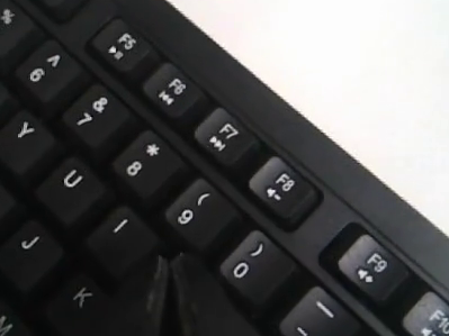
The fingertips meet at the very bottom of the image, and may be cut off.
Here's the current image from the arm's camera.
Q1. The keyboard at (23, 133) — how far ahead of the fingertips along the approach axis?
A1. 4.3 cm

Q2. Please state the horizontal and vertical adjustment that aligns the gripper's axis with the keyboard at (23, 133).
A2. left: 3.8 cm; up: 3.0 cm

